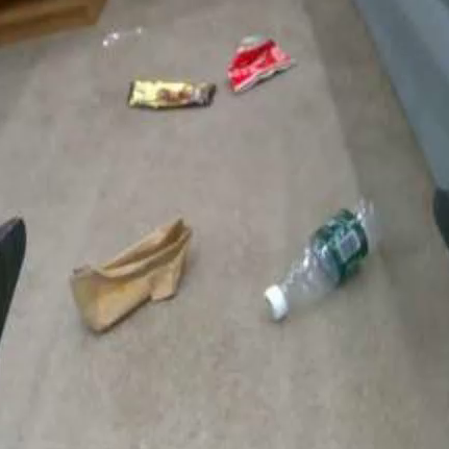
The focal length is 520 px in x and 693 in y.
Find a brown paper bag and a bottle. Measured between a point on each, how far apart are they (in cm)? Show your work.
Brown paper bag: pixel (113, 290), depth ≈ 73.7 cm
Bottle: pixel (342, 243), depth ≈ 67.0 cm
Gap across the image ≈ 31.4 cm
Depth gap = 73.7 − 67.0 = 6.7 cm
Total distance = √(gap across the image² + depth gap²) = √(31.4² + 6.7²) = 32.1 cm
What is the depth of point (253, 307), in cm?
70.5
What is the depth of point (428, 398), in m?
0.558
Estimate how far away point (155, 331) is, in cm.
71.2
